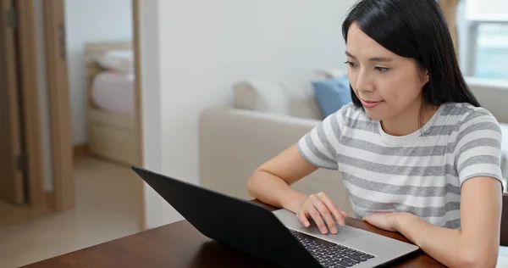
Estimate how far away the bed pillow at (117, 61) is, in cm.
489.8
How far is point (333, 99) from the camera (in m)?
3.287
